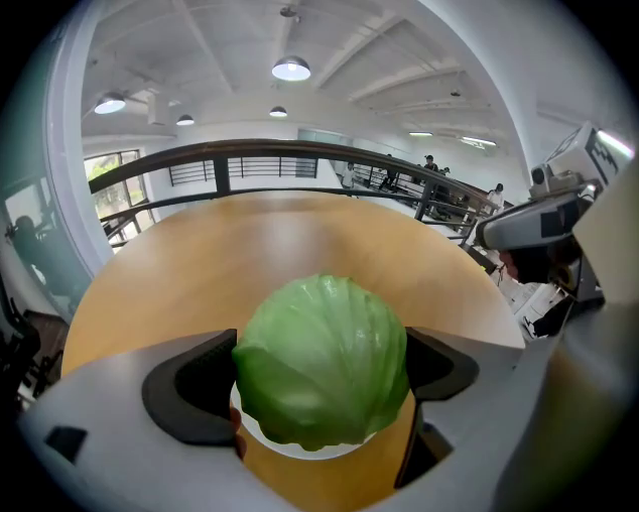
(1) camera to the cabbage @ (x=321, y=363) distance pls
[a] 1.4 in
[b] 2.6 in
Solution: [b] 2.6 in
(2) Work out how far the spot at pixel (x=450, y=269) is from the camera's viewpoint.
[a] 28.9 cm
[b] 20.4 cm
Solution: [a] 28.9 cm
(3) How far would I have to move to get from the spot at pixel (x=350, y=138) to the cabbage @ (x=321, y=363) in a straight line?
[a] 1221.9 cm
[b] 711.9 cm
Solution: [b] 711.9 cm
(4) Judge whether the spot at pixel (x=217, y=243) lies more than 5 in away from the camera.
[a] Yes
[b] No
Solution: [a] Yes
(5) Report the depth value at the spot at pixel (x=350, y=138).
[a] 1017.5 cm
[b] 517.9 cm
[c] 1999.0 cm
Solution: [b] 517.9 cm
